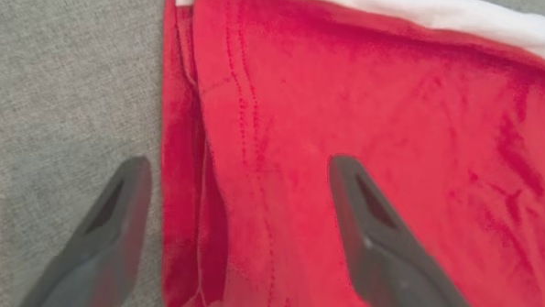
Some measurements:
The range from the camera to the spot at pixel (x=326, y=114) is 0.171 meters.
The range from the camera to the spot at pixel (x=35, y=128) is 0.142 meters.
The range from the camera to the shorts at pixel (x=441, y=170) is 0.185 meters.
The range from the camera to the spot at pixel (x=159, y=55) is 0.166 meters.
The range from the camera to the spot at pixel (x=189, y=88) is 0.160 meters.
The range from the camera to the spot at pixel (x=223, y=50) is 0.159 meters.
